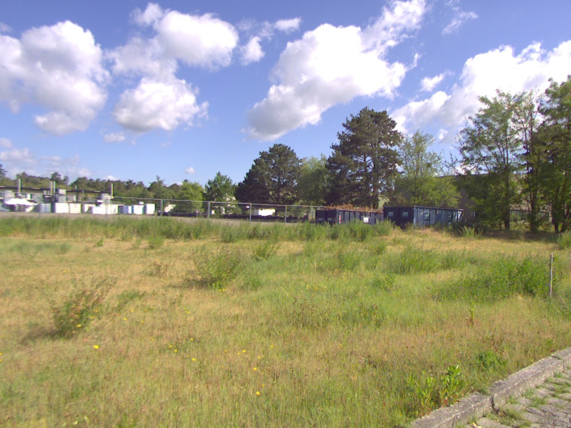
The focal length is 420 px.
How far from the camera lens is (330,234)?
20.3m

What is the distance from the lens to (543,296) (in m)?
6.82

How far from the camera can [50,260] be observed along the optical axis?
11544 millimetres

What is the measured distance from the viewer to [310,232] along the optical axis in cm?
1841

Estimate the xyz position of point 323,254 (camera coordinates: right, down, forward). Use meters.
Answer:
(1.19, 1.20, 12.85)

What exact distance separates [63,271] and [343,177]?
58018mm

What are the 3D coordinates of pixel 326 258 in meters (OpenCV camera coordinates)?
(1.16, 1.20, 11.72)

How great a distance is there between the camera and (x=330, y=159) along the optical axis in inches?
2580

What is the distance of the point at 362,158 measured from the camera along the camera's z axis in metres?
70.9

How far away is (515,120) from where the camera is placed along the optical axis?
29219mm

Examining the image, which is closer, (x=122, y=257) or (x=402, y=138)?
(x=122, y=257)

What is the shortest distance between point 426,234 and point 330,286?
16755 millimetres

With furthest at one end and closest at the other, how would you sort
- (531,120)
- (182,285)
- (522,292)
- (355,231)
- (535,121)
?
(535,121) > (531,120) > (355,231) > (182,285) > (522,292)

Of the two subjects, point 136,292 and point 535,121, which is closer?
point 136,292

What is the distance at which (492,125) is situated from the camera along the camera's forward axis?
28.1 metres

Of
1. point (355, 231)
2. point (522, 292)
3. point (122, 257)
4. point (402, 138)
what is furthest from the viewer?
point (402, 138)

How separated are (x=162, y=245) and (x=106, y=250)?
1.83 m

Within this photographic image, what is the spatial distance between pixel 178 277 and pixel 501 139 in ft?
86.2

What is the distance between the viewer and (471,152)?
97.2 ft

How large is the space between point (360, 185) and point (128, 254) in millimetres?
54143

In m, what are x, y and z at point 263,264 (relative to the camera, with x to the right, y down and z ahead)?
(-0.52, 1.19, 10.31)

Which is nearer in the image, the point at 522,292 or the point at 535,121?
the point at 522,292

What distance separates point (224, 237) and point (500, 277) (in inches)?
462
